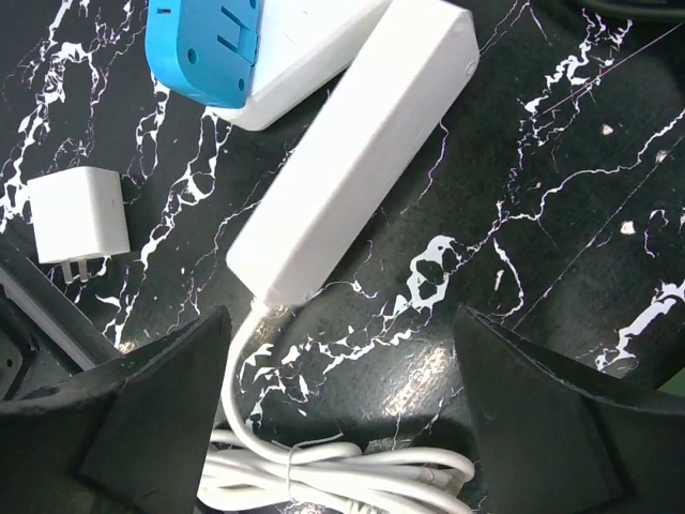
Question: Compute the lateral displacement of the blue plug seen at (200, 42) from the center of the fingertips. Give it in cm. Tell me briefly.
Answer: For the blue plug seen at (200, 42): 6.0 cm left.

Question: Determine how far the end effector tips are from the white power strip seen at (417, 61). Give it in cm. Tell me briefly.
Answer: About 11.1 cm from the white power strip seen at (417, 61).

Question: remaining TCP advance to the blue plug seen at (200, 42)? Give it in cm. Tell me briefly.
Answer: 10.3 cm along the approach axis.

